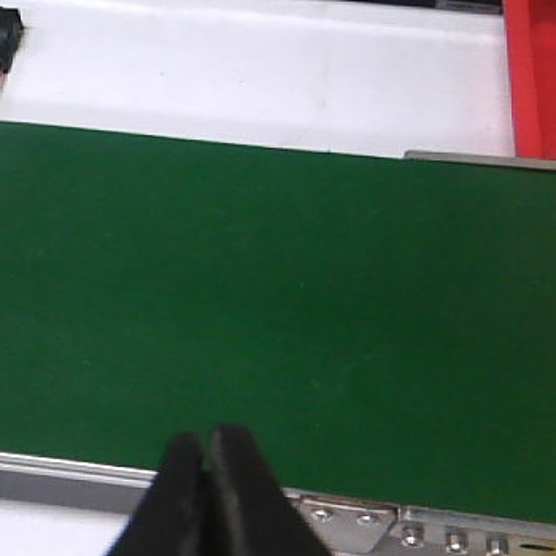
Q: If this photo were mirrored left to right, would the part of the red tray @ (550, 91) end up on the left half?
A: yes
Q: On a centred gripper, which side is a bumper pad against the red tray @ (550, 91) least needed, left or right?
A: left
